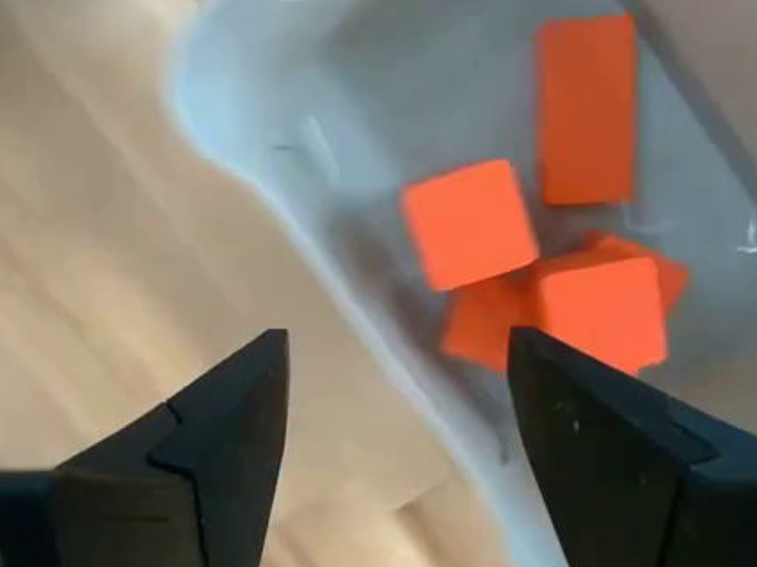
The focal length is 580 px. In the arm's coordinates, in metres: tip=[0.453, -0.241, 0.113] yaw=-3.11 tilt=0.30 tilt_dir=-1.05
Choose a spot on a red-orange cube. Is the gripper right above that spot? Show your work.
Red-orange cube: at (464, 207)
Going straight down, the gripper lands at: (419, 272)
Offset right in the image ≈ 0.014 m
Offset up in the image ≈ 0.026 m
Image right, in the arm's axes = (cos(yaw), sin(yaw)) = (cos(-3.11), sin(-3.11)) = (-1.000, -0.032)
Image up, in the arm's axes = (-sin(yaw), cos(yaw)) = (0.032, -1.000)
Move = offset right × image right + offset up × image up = 0.014 × (-1.000, -0.032) + 0.026 × (0.032, -1.000) = (-0.013, -0.026) m
New position = tip + move = (0.453, -0.241) + (-0.013, -0.026) = (0.440, -0.267) m
Length of the move = √((-0.013)² + (-0.026)²) = 0.029 m
Lined up (within 0.02 m)? 0.029 ≥ 0.02, so no
